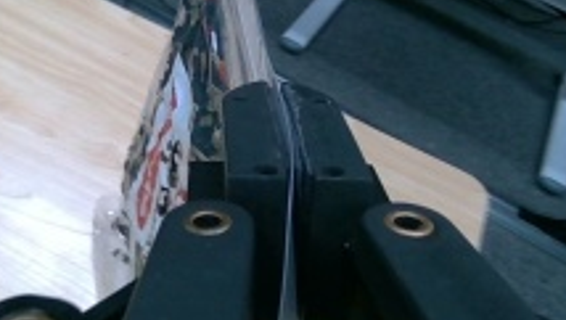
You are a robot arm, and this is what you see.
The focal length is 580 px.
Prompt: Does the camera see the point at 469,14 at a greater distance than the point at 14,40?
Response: yes

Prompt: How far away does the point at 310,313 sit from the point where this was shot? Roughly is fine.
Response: The depth is 0.09 m.

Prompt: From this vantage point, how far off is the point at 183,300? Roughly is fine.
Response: The camera is 0.06 m from the point at 183,300.

